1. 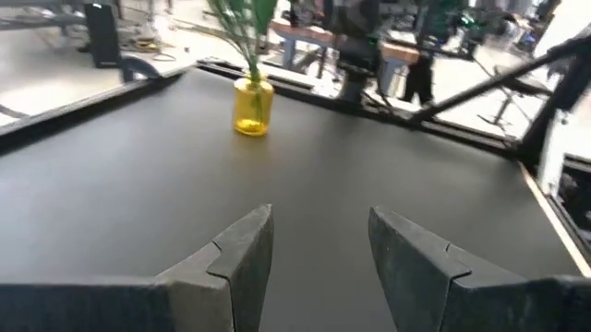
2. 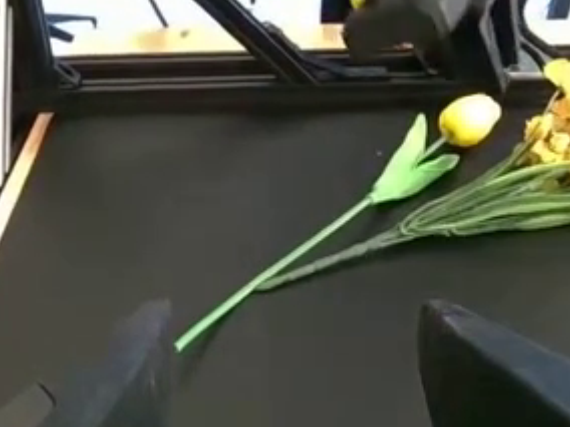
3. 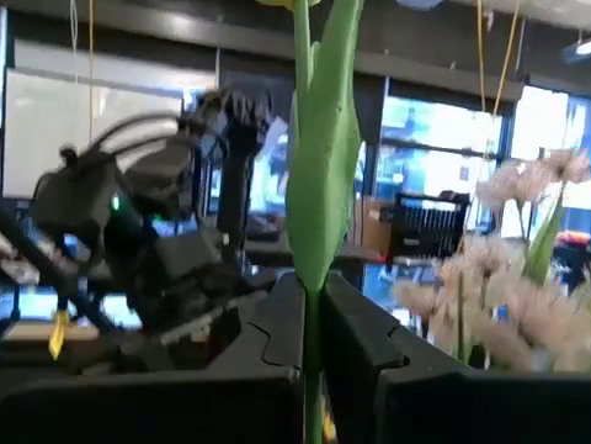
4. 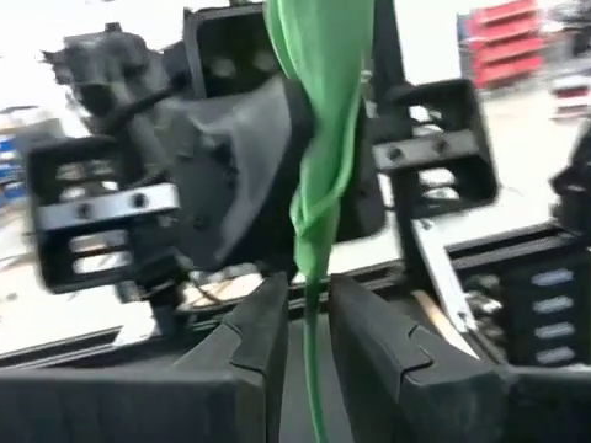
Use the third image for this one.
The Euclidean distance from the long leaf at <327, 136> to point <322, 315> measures 4.2 cm.
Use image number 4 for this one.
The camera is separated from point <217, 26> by 15.3 cm.
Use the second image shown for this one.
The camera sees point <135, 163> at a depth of 47.5 cm.
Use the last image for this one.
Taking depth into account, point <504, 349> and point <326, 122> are 63.2 cm apart.
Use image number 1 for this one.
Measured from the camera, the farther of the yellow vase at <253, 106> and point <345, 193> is the yellow vase at <253, 106>.
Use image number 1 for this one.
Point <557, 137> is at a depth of 51.7 cm.
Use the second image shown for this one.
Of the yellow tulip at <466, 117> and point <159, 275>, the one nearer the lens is point <159, 275>.
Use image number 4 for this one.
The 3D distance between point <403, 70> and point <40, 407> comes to 50.4 cm.
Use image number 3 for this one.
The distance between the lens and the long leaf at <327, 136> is 9.7 cm.
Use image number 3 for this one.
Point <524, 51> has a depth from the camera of 401.9 cm.
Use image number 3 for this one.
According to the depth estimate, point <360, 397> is 6.9 cm from the camera.
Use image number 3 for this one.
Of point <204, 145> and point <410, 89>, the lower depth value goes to point <204, 145>.
